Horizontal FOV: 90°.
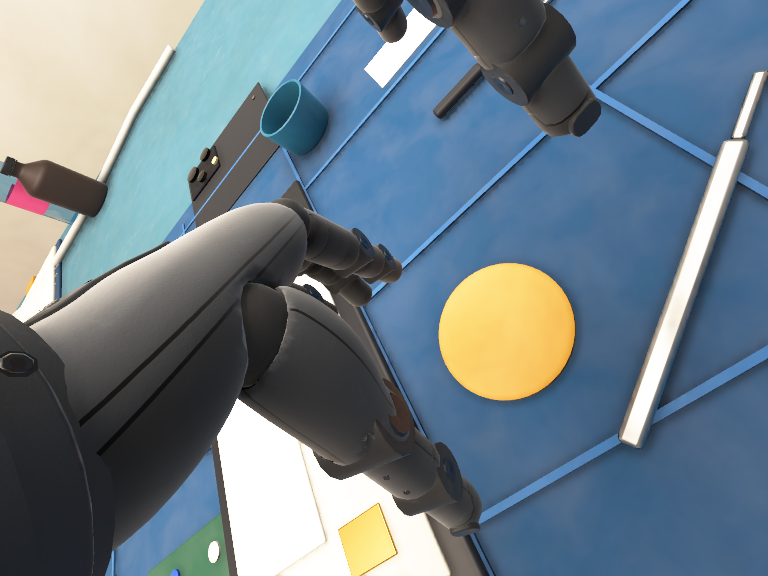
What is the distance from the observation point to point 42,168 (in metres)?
0.884

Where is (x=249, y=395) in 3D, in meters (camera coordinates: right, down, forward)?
(-0.030, 0.024, 0.086)

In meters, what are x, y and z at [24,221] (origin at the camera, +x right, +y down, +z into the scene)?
(-1.437, -0.266, 1.526)

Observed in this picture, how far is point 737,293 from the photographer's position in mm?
176

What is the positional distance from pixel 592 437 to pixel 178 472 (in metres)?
0.198

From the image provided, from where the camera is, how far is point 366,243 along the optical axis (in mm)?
177

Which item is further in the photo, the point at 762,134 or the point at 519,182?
the point at 519,182

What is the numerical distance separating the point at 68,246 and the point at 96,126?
606 millimetres

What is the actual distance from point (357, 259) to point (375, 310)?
0.460ft

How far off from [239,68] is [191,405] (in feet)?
2.471

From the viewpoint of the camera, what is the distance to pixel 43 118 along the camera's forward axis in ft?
4.313

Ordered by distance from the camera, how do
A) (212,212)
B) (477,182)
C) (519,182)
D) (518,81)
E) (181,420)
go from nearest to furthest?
(181,420) → (518,81) → (519,182) → (477,182) → (212,212)

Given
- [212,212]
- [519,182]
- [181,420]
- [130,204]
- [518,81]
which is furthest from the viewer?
[130,204]

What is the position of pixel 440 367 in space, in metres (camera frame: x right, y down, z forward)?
(0.038, 0.054, 0.259)

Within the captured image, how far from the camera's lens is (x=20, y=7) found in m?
1.109

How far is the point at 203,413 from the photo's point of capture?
0.213 ft

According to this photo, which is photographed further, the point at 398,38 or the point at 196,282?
the point at 398,38

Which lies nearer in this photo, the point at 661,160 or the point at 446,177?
the point at 661,160

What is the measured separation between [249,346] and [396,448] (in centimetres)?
4.9

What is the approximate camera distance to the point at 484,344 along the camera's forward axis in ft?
0.783

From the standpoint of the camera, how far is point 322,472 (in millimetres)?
281

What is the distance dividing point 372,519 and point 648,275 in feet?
0.711

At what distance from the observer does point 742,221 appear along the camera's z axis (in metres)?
0.183
